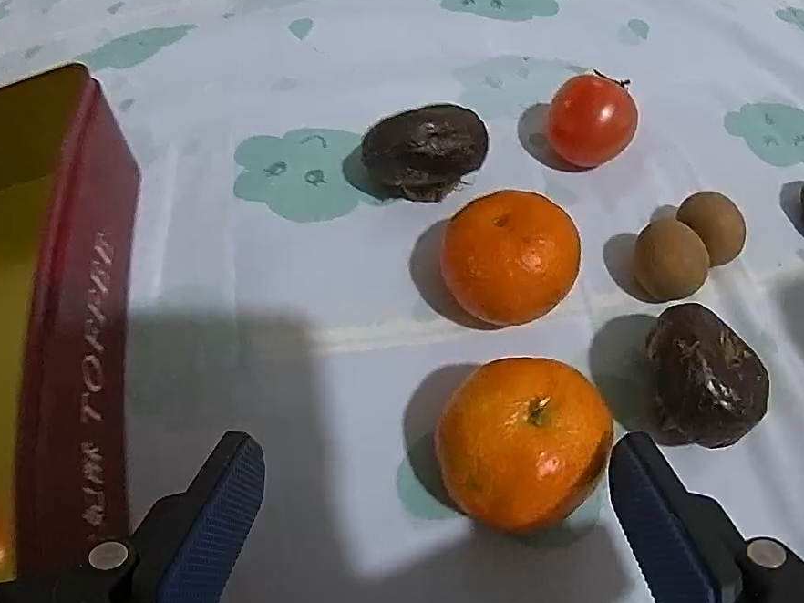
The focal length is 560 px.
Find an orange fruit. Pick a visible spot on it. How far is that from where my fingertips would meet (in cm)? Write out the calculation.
Where the fingertips would meet: pixel (436, 439), depth ~ 13.1 cm
Orange fruit: pixel (523, 436), depth ~ 11.4 cm
Forward = object depth - fingertip depth = 11.4 - 13.1 = -1.7 cm
Right of the fingertips ~ 1.8 cm
Down from the fingertips ~ -0.5 cm
Straight-line distance = sqrt(forward**2 + right**2 + down**2) = sqrt((-1.7)**2 + 1.8**2 + (-0.5)**2) = 2.5 cm
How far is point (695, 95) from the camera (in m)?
0.225
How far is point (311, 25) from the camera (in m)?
0.242
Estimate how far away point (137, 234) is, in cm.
17.7
